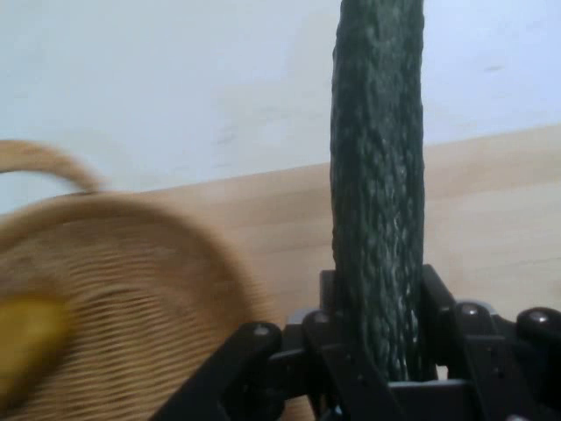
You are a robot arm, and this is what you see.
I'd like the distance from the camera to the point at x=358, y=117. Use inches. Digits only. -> 6.5
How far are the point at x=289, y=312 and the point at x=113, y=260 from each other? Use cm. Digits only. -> 13.4
